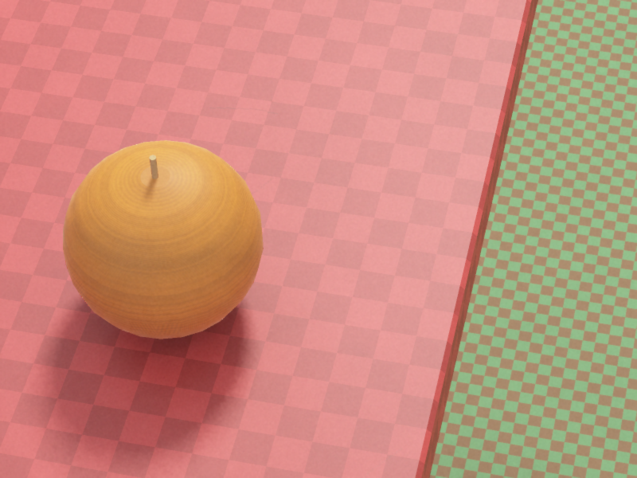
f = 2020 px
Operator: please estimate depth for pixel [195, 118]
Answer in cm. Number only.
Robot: 85.9
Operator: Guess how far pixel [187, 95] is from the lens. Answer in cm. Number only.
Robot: 86.8
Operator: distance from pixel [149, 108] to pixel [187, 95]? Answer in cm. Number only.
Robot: 1.8
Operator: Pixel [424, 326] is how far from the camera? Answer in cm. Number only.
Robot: 78.1
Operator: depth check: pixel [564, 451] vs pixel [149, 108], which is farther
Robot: pixel [564, 451]
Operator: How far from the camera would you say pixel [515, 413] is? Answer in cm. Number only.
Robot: 176.1
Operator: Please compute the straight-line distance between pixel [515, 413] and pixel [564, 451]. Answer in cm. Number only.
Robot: 5.7
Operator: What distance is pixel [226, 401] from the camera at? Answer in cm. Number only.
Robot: 76.1
